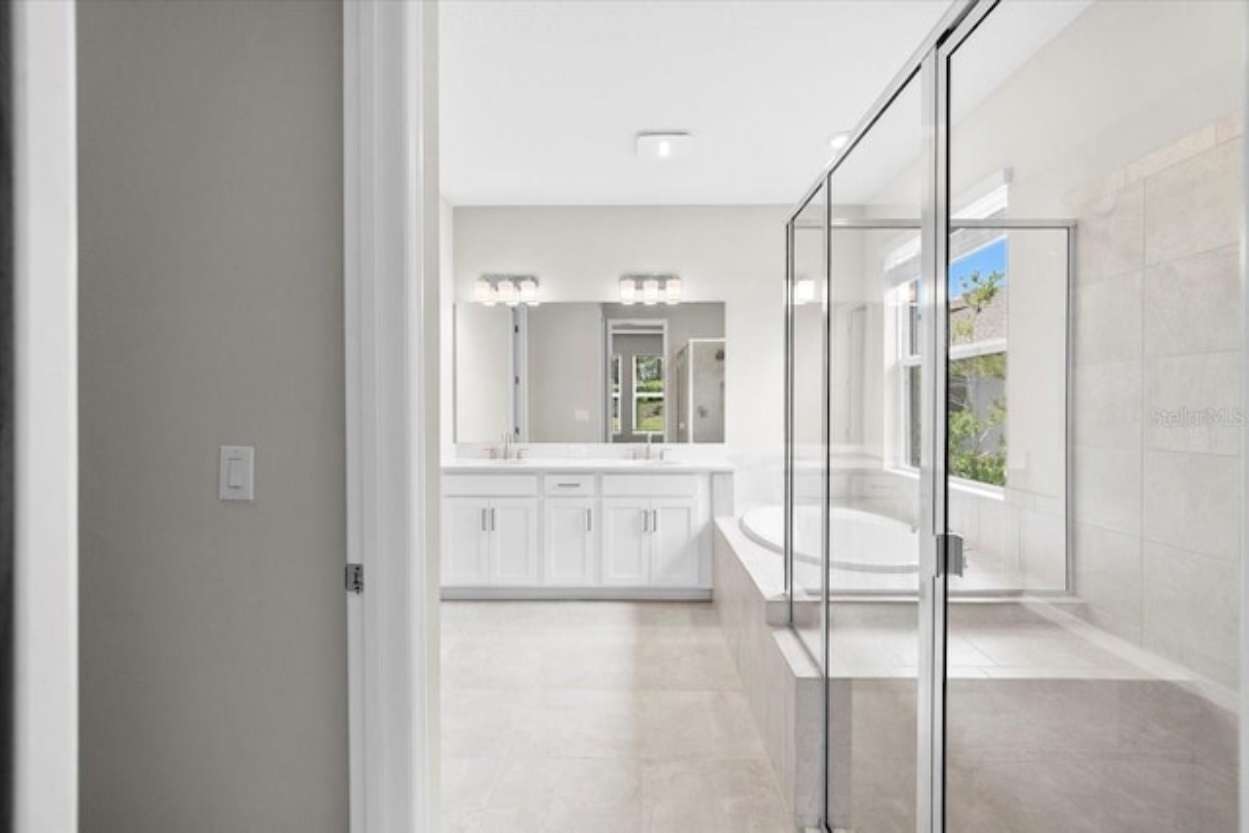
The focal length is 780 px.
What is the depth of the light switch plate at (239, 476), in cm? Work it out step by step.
Opposite edges: (237, 444), (236, 500)
Real size ≈ 10.0 cm
Apparent size = sqrt((237 - 236)^2 + (500 - 444)^2) = 56 px
Distance from the camera = focal length * real size / apparent size = 780 * 10.0 / 56 = 139.3 cm
